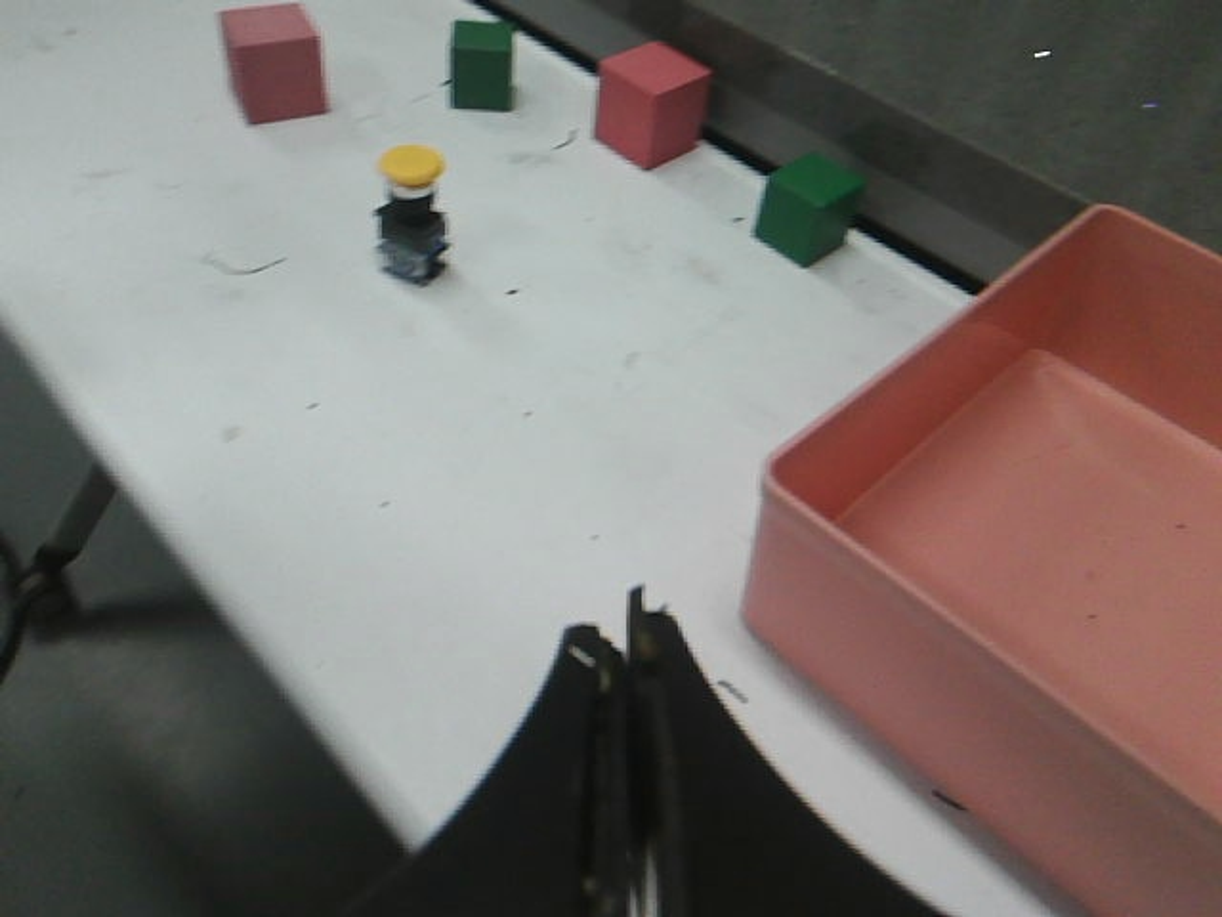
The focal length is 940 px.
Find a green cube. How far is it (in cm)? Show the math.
Pixel: (812, 195)
Edges: (786, 254), (827, 159)
Apparent size = √((827 − 786)² + (254 − 159)²) = 103 px
Actual size ≈ 6.8 cm
Depth = focal length × actual size ÷ apparent size = 940 × 6.8 ÷ 103 = 62.1 cm
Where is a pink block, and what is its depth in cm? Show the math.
Pixel: (652, 86)
Edges: (648, 167), (657, 43)
Apparent size = √((657 − 648)² + (167 − 43)²) = 124 px
Actual size ≈ 9.2 cm
Depth = focal length × actual size ÷ apparent size = 940 × 9.2 ÷ 124 = 69.7 cm
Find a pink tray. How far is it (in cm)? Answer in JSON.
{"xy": [986, 564], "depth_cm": 47.4}
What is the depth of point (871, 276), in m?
0.639
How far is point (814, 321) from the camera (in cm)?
60.2
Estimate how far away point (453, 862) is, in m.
0.067
